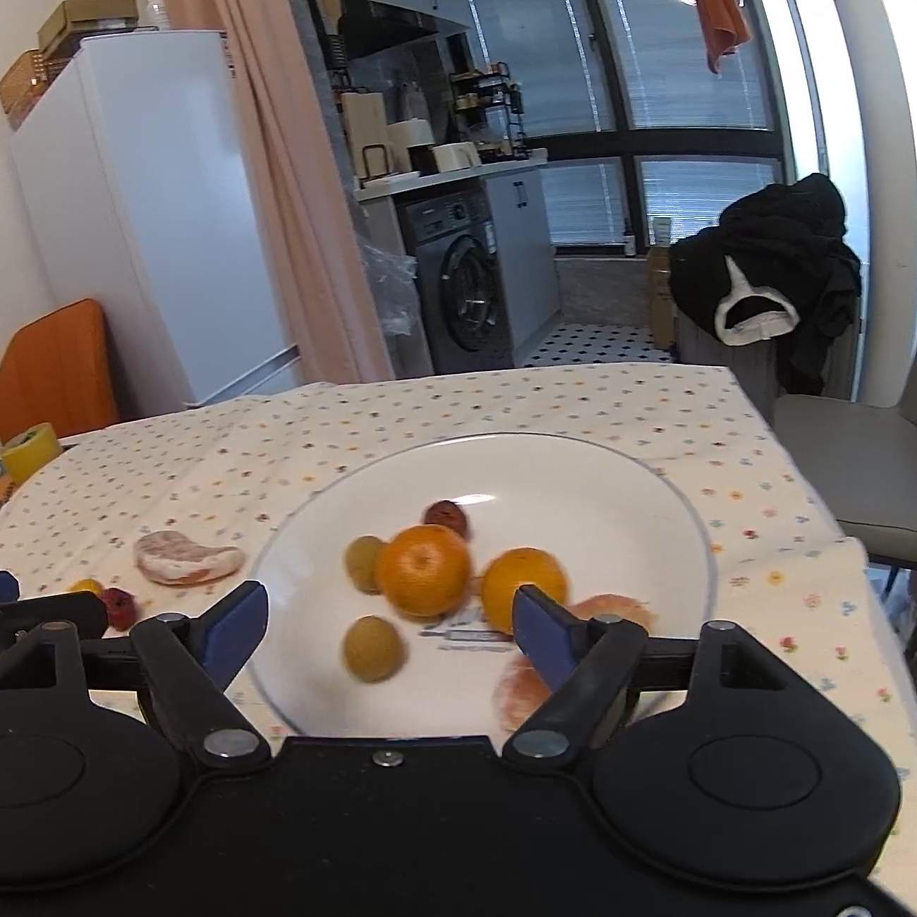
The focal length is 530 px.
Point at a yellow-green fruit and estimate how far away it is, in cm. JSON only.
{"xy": [374, 651], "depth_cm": 21.0}
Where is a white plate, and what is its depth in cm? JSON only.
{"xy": [617, 527], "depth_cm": 24.0}
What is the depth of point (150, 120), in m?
0.831
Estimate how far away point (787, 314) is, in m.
0.764
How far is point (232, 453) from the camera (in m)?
0.447
